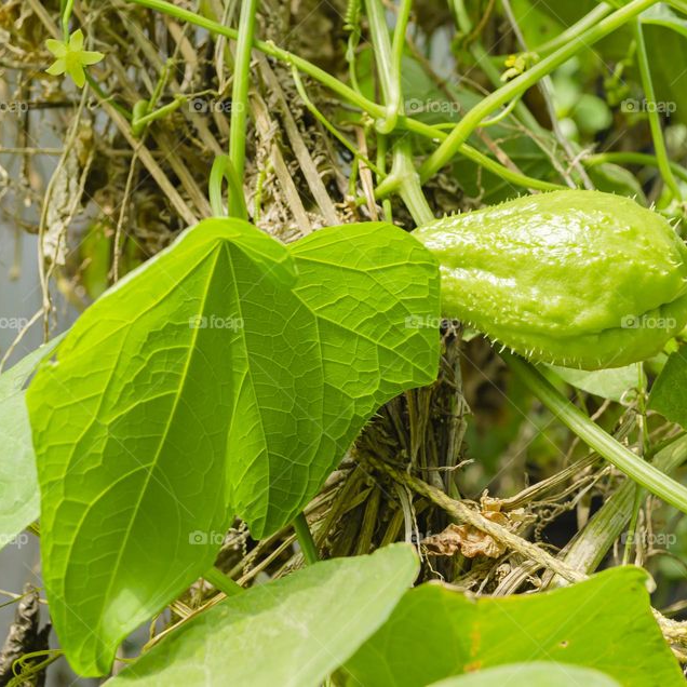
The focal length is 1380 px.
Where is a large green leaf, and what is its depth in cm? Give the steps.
Location: (212, 407)
Opposite edges: (46, 576), (393, 226)
Size in pixels = √((393 - 46)² + (576 - 226)²) = 493 px
Physical size ≈ 21.0 cm
Depth = focal length × physical size / size in pixels = 1380 × 21.0 / 493 = 58.8 cm
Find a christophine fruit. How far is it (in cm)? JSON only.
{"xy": [565, 277], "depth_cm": 60.0}
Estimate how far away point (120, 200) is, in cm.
79.5
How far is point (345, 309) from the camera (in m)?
0.610
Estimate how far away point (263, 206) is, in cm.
73.0
